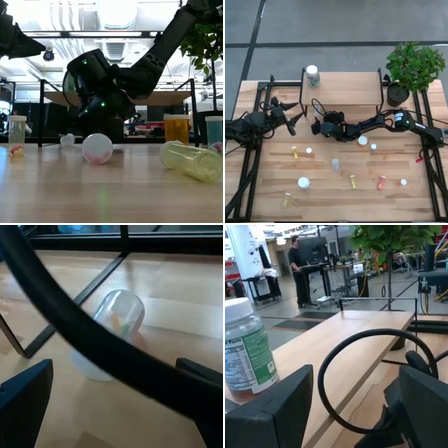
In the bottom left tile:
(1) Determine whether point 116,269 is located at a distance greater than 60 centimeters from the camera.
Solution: No
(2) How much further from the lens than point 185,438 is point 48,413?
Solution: Looks like 2.1 centimeters.
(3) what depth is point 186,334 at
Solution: Its depth is about 15.3 centimeters.
